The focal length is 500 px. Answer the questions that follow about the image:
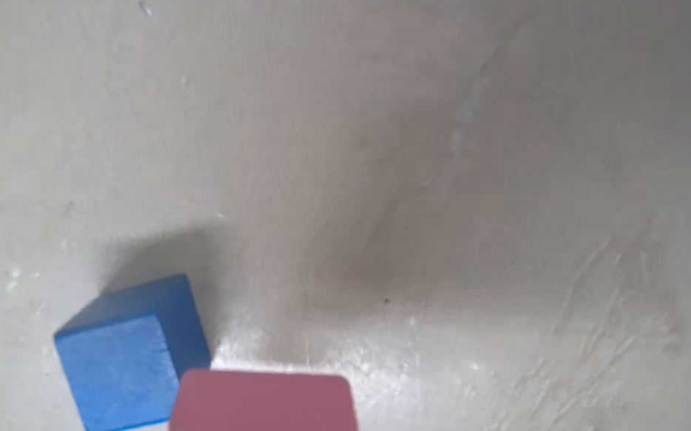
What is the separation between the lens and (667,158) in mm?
150

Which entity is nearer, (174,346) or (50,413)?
(174,346)

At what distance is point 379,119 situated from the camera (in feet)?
0.469

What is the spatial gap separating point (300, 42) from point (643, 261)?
0.110 m

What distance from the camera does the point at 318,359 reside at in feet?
0.503

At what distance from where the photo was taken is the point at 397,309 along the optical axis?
15.2 centimetres

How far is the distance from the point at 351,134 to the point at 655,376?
0.110 meters

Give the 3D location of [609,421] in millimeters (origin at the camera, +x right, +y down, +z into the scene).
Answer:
(77, 58, 162)

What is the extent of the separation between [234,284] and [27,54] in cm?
8.6

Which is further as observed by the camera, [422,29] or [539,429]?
[539,429]

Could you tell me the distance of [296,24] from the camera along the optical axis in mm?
137

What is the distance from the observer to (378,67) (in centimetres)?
14.1

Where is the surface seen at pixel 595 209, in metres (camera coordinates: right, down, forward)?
(0.066, -0.001, 0.151)

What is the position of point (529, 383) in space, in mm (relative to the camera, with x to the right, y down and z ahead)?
(53, 48, 159)

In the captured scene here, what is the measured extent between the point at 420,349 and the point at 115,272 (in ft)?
0.313

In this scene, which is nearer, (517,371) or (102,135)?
(102,135)

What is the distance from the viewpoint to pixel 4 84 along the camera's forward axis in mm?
133

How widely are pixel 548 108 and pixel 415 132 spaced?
34 mm

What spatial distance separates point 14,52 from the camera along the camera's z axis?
132 millimetres

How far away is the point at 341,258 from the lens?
14.9 cm

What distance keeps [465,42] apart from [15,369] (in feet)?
0.543
